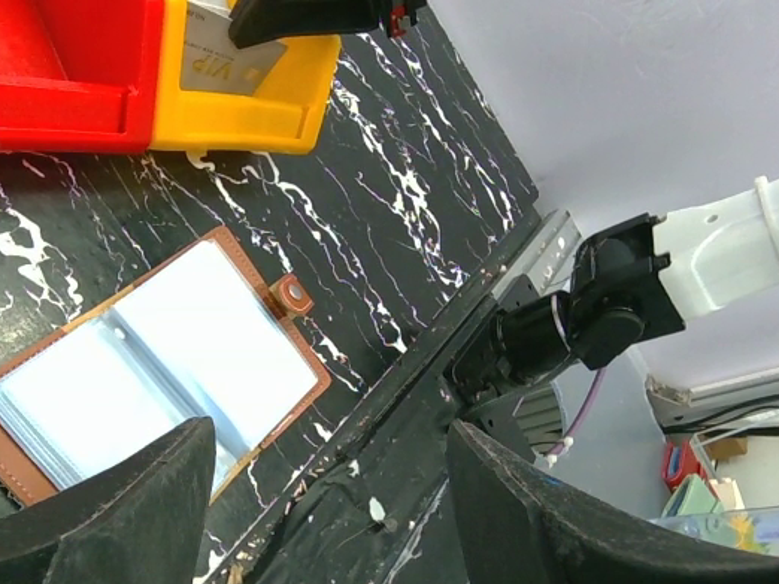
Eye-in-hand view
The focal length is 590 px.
I need to center on the yellow bin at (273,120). Shift left or right?
[A] left
[B] right
Answer: [A] left
What depth does the camera see the thin credit card at?
[A] 52.6 cm
[B] 33.3 cm
Answer: [B] 33.3 cm
Would the tool's pointing direction hit within 3 cm of the thin credit card?
[A] Yes
[B] No
Answer: [B] No
Distance the end effector must still advance to come level with the card holder at (176,350)?
[A] 10.1 cm
[B] 22.0 cm
Answer: [A] 10.1 cm
How much more forward travel do the fingers need to be level with the yellow bin?
[A] 13.0 cm
[B] 24.3 cm
Answer: [B] 24.3 cm
